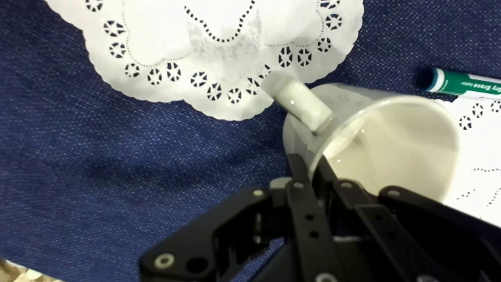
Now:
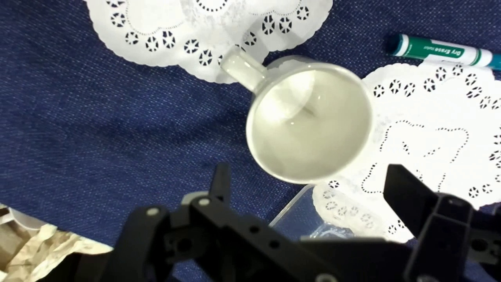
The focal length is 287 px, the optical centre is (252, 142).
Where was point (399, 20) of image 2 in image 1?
[431, 52]
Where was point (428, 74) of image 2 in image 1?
[464, 111]
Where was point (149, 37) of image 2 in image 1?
[152, 69]
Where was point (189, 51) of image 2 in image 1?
[196, 84]
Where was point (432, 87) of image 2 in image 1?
[468, 125]
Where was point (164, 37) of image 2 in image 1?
[168, 69]
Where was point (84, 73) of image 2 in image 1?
[78, 109]
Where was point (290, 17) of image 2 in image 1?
[310, 48]
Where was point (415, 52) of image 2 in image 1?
[451, 88]
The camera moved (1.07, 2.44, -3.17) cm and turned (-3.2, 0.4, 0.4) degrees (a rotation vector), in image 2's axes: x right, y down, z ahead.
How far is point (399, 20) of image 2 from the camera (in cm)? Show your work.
In image 1: (431, 52)
Lens distortion: small
With the camera's turn undone = (431, 52) rotated by (3.2, -0.4, -0.4) degrees = (431, 33)
Parallax in x = 431 - 399 = 32 px
Pixels from centre = 431 - 252 = 179 px
Depth = (focal length * move right - pixels from centre * move ahead) / parallax = (287 * 1.07 - 179 * (-3.17)) / 32 = (307.09 - (-567.43)) / 32 = 874.52 / 32 = 27.3 cm
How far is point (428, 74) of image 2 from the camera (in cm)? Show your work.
In image 1: (464, 111)
Lens distortion: small
With the camera's turn undone = (464, 111) rotated by (3.2, -0.4, -0.4) degrees = (462, 93)
Parallax in x = 462 - 428 = 34 px
Pixels from centre = 462 - 252 = 210 px
Depth = (focal length * move right - pixels from centre * move ahead) / parallax = (287 * 1.07 - 210 * (-3.17)) / 34 = (307.09 - (-665.7)) / 34 = 972.79 / 34 = 28.6 cm
